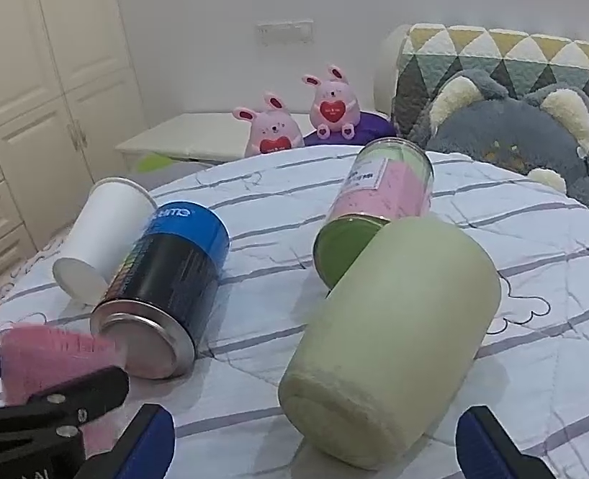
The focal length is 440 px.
(1) how far between pixel (186,291) and the pale green cup near (392,335)
(Unit: cm)
Solution: 12.8 centimeters
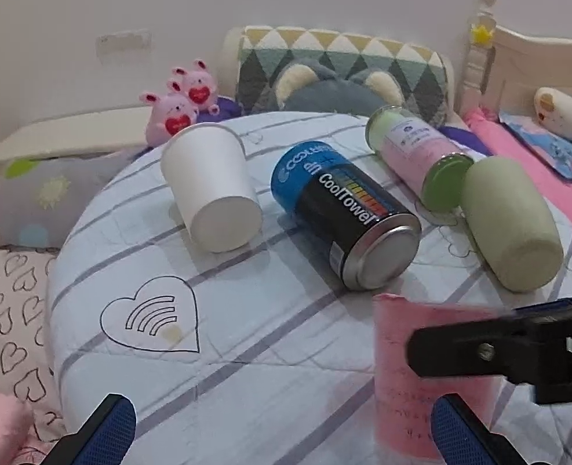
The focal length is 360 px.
(2) how far between the green lid near (449,183) and the pale green cylinder near (509,220)
(Unit: cm)
Solution: 8.1 centimeters
